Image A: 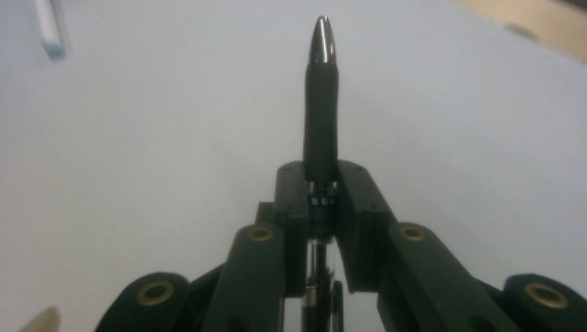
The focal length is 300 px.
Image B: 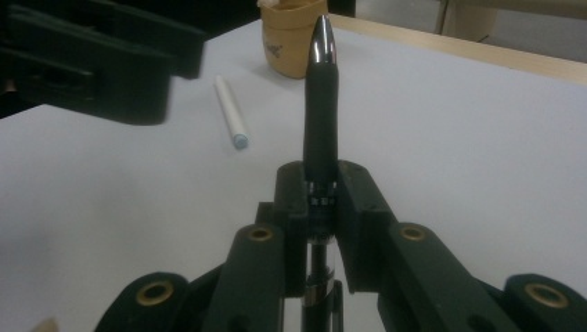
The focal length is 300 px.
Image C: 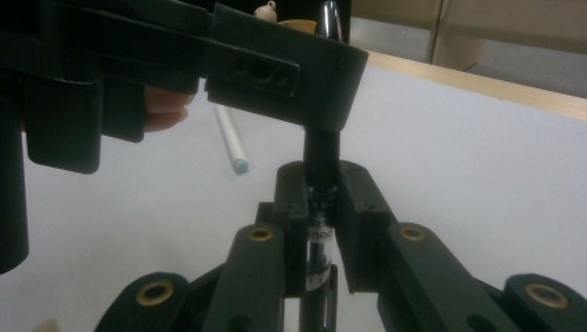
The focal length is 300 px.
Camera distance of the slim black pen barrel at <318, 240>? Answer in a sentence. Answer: The slim black pen barrel at <318, 240> is at a depth of 95 millimeters.
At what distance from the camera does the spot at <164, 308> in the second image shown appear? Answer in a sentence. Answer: The camera sees the spot at <164, 308> in the second image shown at a depth of 55 millimeters.
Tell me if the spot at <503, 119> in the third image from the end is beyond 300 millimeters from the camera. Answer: no
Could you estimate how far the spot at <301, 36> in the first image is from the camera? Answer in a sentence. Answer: The range from the camera to the spot at <301, 36> in the first image is 246 millimeters.
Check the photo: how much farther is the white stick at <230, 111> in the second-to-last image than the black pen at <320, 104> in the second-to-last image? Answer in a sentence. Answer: Measured from the camera, the white stick at <230, 111> in the second-to-last image sits behind the black pen at <320, 104> in the second-to-last image by 202 millimeters.
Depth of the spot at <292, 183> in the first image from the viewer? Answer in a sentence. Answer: The distance between the lens and the spot at <292, 183> in the first image is 92 millimeters.
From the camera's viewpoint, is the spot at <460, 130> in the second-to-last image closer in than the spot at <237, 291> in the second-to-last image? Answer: no
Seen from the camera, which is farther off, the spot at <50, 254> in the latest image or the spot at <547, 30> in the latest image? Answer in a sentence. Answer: Of the spot at <50, 254> in the latest image and the spot at <547, 30> in the latest image, the one sitting further away is the spot at <547, 30> in the latest image.
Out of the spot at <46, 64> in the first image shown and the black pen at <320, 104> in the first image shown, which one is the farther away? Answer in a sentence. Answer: Comparing the black pen at <320, 104> in the first image shown and the spot at <46, 64> in the first image shown, the more distant object is the spot at <46, 64> in the first image shown.
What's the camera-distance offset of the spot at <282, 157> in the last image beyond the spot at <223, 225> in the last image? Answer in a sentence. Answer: The distance from the camera to the spot at <282, 157> in the last image exceeds that to the spot at <223, 225> in the last image by 58 millimeters.
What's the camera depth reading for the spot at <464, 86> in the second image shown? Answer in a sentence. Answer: From where the picture was taken, the spot at <464, 86> in the second image shown is about 298 millimeters away.
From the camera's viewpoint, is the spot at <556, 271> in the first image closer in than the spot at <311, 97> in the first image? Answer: no
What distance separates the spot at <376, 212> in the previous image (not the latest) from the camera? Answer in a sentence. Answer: The camera is separated from the spot at <376, 212> in the previous image (not the latest) by 75 millimeters.
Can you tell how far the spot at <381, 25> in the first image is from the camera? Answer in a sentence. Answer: As far as I can tell, the spot at <381, 25> in the first image is 251 millimeters from the camera.
